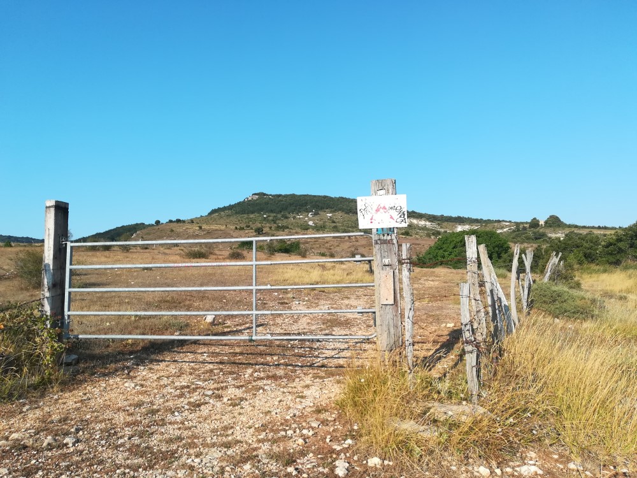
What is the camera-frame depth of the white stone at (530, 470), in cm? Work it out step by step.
Edge pixels: (516, 472), (540, 468)
Physical size across the view ~ 18.2 cm
Size in pixels = sqrt((540 - 516)**2 + (472 - 468)**2) = 24 px
Focal length ~ 420 px
Depth = focal length * physical size / size in pixels = 420 * 18.2 / 24 = 318.5 cm
